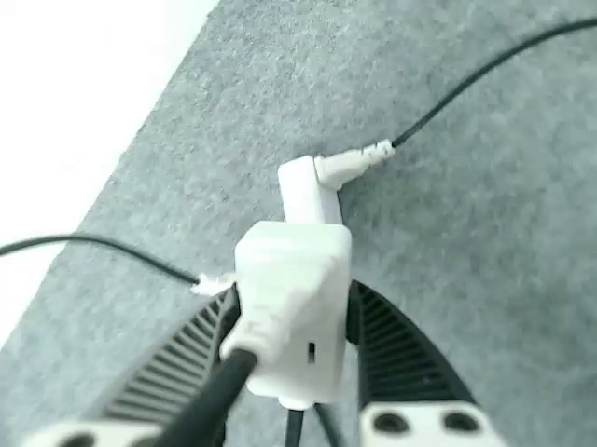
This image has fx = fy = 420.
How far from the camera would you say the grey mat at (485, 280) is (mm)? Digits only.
172

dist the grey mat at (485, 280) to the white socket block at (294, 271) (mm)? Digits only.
98

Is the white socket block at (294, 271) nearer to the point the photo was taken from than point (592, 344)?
Yes.

